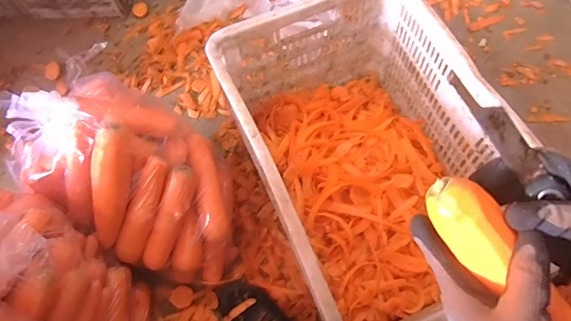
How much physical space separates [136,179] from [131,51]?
1.673 feet

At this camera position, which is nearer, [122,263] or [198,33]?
[122,263]

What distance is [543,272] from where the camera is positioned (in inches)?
10.90

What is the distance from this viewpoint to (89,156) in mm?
567

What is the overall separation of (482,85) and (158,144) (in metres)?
0.498

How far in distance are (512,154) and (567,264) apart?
0.131 m

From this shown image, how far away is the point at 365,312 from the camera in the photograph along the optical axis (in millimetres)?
633

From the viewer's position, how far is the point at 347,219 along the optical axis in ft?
2.278

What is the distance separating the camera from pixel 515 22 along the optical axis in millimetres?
930

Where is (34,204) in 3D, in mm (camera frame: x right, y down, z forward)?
(-352, 61, 574)

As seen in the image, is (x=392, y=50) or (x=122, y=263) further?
(x=392, y=50)

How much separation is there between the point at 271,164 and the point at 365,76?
17.48 inches

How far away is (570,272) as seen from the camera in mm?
349

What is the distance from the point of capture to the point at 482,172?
0.324 metres

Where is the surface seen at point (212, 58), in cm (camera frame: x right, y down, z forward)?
(-11.2, -15.9, 62.7)

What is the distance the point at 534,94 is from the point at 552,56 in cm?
12.9

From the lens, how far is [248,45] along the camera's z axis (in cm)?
68.2

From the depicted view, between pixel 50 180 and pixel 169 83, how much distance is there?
399mm

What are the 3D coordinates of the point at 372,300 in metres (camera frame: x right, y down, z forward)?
(0.141, 0.227, 0.640)

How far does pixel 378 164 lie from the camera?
2.415ft

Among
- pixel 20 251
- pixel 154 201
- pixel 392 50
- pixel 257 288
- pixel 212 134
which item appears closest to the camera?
pixel 20 251

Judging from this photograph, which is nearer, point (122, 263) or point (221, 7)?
point (122, 263)

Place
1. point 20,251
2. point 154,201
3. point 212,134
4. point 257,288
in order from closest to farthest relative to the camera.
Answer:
point 20,251 → point 154,201 → point 257,288 → point 212,134
